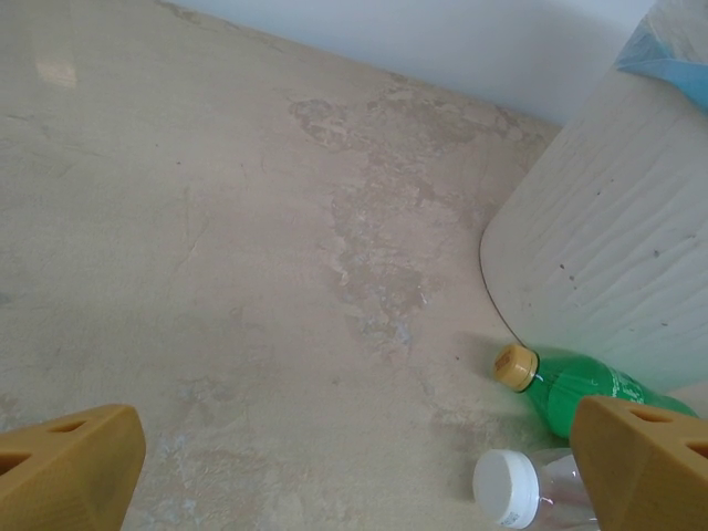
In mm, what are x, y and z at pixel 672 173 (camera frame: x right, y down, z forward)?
(182, -51, 241)

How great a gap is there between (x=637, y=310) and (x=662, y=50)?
15.9 centimetres

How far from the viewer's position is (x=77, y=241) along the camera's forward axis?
0.28m

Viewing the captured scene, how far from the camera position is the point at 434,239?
408 mm

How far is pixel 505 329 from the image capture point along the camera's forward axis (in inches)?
14.63

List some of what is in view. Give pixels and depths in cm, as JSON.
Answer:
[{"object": "green bottle", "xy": [586, 386], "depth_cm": 29.1}, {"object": "bin", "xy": [621, 256], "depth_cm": 27.8}]

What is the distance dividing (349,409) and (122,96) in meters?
0.33

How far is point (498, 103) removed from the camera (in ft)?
2.12

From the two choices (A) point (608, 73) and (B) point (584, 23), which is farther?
(B) point (584, 23)

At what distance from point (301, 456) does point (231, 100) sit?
1.104ft

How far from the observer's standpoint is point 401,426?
11.23 inches

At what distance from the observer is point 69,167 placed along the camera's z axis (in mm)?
312

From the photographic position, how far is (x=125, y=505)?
89 millimetres

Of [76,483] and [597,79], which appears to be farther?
[597,79]

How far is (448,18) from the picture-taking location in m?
0.55

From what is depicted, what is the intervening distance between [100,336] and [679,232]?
34.3 cm

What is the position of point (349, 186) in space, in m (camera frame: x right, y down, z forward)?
(-0.001, -0.072, 0.410)

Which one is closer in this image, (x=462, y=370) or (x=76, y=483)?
(x=76, y=483)
